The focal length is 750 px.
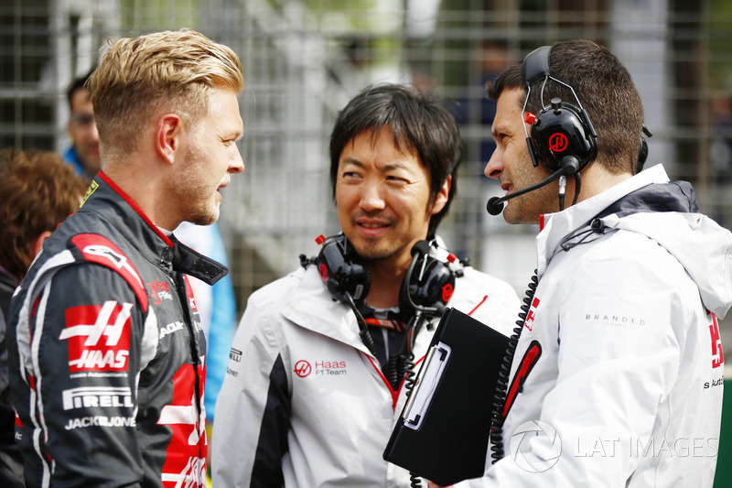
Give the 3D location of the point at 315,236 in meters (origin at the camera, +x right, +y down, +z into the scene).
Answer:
(-0.38, -0.06, 5.66)

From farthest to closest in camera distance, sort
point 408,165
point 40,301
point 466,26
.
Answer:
point 466,26
point 408,165
point 40,301

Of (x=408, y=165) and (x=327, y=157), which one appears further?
(x=327, y=157)

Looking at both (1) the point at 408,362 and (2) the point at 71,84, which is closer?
(1) the point at 408,362

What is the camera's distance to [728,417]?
385cm

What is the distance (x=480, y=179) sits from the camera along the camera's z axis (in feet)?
18.6

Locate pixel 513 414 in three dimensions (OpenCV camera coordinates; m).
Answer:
(0.40, 0.46, 2.02)

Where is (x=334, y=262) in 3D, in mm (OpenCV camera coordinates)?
(-118, 69, 2797)

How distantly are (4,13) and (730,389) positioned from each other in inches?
214

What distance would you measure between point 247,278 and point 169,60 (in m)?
3.68

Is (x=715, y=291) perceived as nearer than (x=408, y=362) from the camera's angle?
Yes

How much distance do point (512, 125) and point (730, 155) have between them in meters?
4.03

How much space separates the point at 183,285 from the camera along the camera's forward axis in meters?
2.29

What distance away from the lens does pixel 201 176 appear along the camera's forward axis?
227 centimetres

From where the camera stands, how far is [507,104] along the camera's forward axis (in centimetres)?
244

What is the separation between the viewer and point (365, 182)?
289cm

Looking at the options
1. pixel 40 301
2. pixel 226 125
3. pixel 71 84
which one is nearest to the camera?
pixel 40 301

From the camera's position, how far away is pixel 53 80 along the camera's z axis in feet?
18.4

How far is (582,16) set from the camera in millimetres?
5578

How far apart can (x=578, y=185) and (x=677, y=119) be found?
4.06 metres

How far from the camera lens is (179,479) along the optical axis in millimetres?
2082

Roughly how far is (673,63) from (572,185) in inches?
158

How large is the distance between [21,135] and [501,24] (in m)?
3.74
